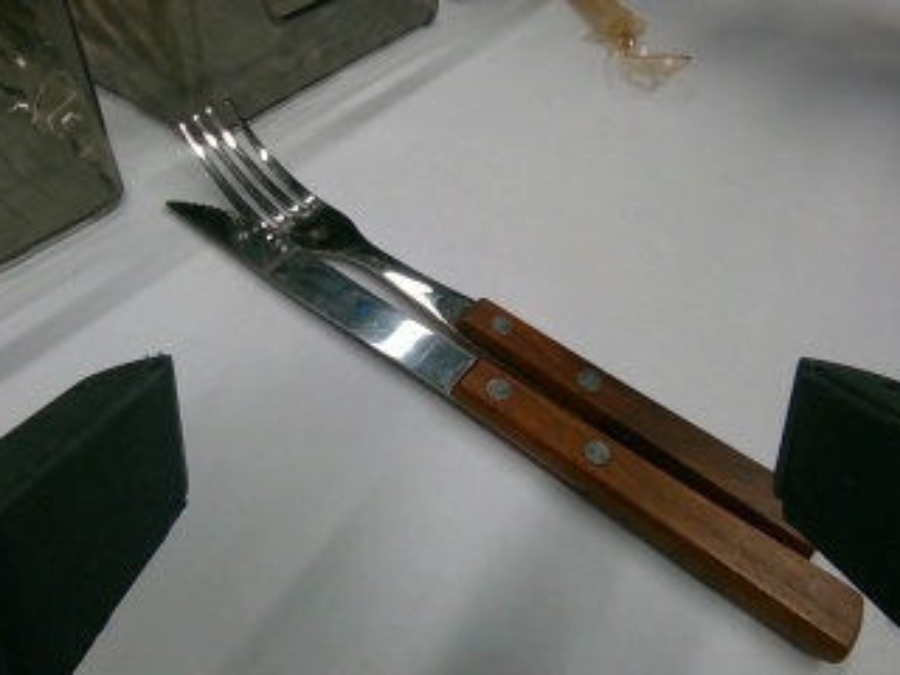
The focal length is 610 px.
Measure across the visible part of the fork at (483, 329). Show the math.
Actual size ≈ 21.7 cm
Opposite edges: (184, 125), (811, 553)
Size in pixels = √((811 - 184)² + (553 - 125)²) = 759 px
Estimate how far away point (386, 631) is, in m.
0.122
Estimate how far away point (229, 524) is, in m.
0.131
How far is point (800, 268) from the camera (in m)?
0.212
